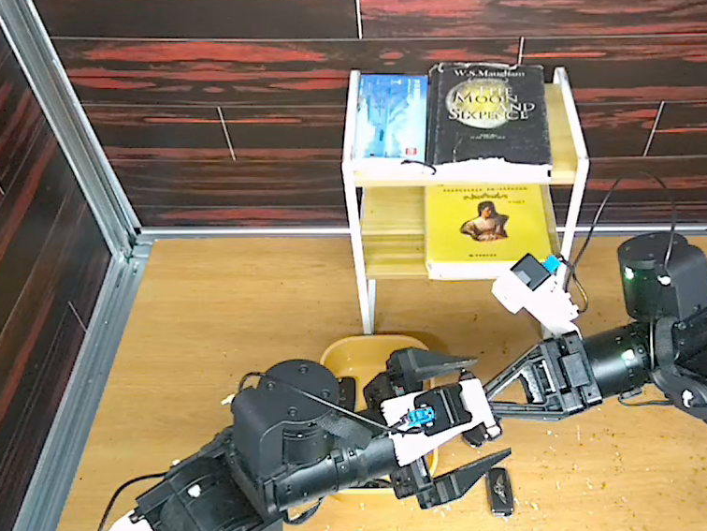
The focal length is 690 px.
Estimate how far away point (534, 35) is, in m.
0.96
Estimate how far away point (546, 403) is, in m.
0.57
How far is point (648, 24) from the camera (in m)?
0.95
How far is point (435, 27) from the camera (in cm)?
94.8
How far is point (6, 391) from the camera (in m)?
0.92
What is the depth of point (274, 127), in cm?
107.6
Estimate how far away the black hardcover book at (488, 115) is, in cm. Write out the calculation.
Physical span ~ 15.7 cm
Edges: (426, 115), (549, 115)
Span in the image = 549 - 426 = 123 px
Distance = focal length * physical span / span in the image = 690 * 15.7 / 123 = 88.1 cm
